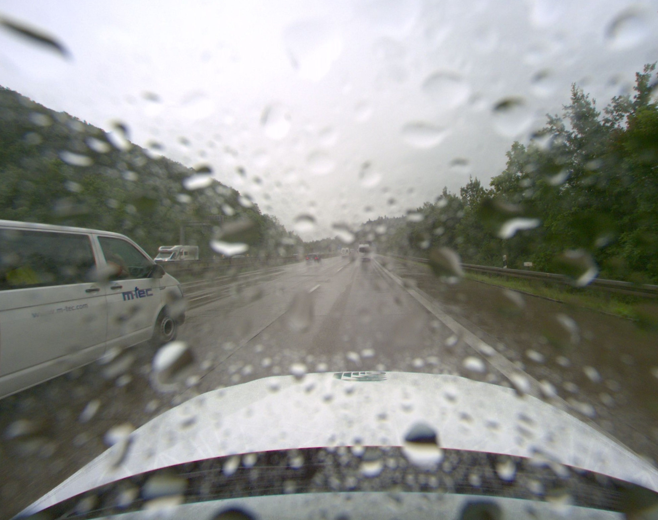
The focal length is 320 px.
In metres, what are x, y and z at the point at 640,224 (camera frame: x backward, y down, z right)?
(-12.47, -1.45, 13.06)

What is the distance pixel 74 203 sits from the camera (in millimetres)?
44788

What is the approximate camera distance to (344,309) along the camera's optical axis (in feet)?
28.3

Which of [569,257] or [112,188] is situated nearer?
[569,257]

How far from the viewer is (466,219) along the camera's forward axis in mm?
30346

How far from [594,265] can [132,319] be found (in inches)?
660

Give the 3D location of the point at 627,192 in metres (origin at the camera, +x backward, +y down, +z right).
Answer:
(-13.29, -2.96, 13.32)

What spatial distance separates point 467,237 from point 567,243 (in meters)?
14.4

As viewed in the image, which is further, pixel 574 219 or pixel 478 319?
pixel 574 219

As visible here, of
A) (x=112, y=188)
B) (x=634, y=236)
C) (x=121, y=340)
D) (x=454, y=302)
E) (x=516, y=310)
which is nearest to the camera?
(x=121, y=340)

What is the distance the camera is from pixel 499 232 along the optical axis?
23.7 m

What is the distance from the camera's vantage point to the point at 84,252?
4139 mm

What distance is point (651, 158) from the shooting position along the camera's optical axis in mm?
10017

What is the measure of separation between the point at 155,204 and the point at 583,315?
6960 centimetres

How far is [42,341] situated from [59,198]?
5096 cm

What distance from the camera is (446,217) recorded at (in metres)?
35.3

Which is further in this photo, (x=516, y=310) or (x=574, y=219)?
(x=574, y=219)

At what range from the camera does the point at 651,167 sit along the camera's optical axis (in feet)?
35.5

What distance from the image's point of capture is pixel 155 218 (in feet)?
205

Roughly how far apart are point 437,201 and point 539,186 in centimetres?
2744

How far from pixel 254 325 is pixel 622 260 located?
13387mm

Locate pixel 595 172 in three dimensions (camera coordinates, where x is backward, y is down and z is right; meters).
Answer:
(-16.12, -4.61, 14.38)

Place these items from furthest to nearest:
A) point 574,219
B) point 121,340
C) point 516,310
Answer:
point 574,219
point 516,310
point 121,340
